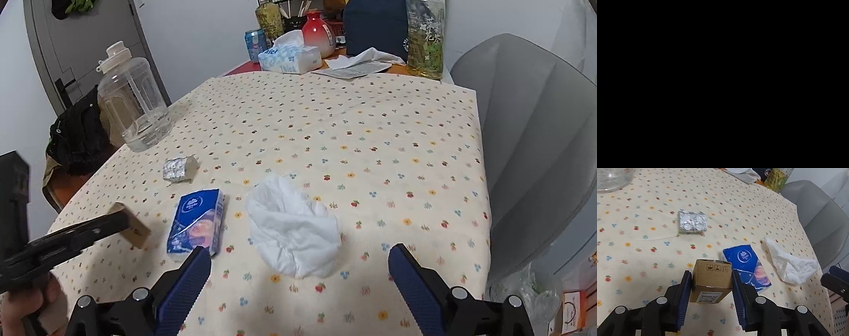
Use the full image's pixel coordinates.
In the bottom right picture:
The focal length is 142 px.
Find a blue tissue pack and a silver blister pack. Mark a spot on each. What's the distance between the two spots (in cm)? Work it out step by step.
Blue tissue pack: pixel (747, 266), depth ≈ 18.3 cm
Silver blister pack: pixel (692, 224), depth ≈ 20.4 cm
Offset across the image ≈ 9.5 cm
Depth offset = 20.4 − 18.3 = 2.1 cm
Straight-line distance = √(offset across the image² + depth offset²) = √(9.5² + 2.1²) = 9.7 cm
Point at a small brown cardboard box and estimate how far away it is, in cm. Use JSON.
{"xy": [712, 282], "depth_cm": 11.0}
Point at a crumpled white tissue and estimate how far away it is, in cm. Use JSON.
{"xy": [791, 266], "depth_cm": 20.1}
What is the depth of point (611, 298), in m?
0.115
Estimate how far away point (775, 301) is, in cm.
18.4
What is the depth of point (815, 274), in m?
0.270
